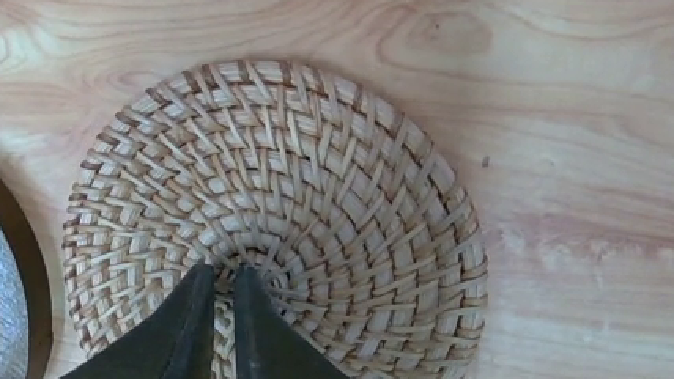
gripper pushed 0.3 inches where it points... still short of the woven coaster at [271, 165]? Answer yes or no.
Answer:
Yes.
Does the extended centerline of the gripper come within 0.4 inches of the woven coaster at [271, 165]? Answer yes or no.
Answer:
No.
